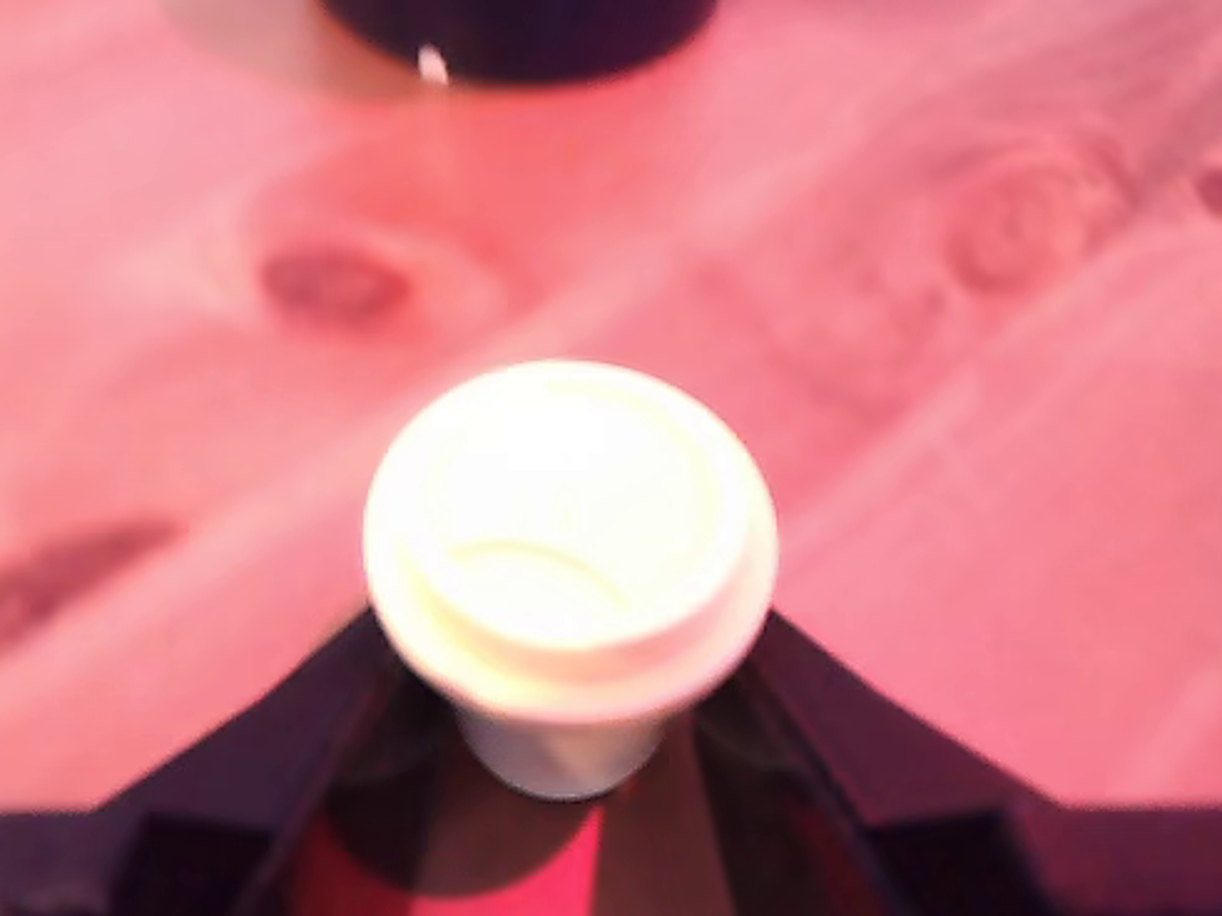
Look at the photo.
1. Can the hand, opened 3 in, get around the beige coffee capsule at [571, 543]? Return JSON.
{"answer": true}
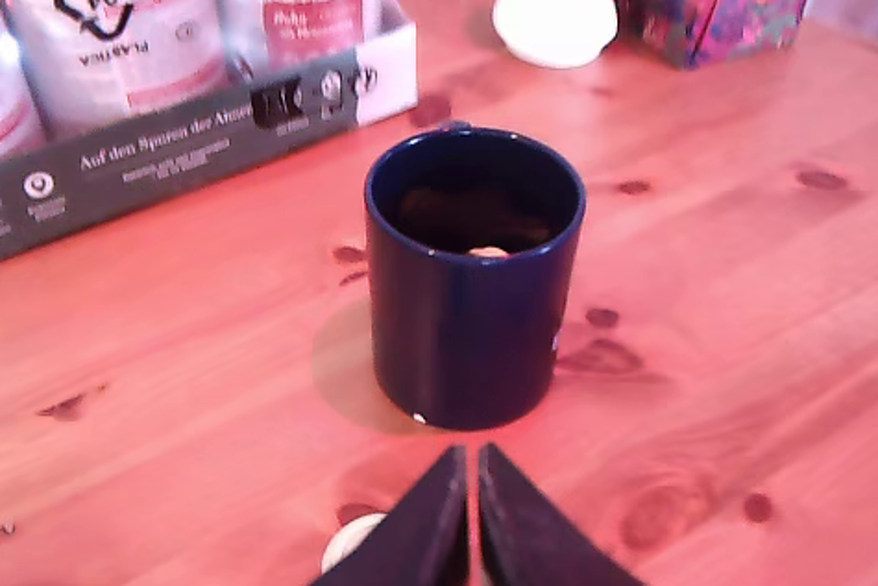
2. Can the hand, opened 2.1 in, get around the cup at [472, 317]? Return JSON.
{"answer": false}
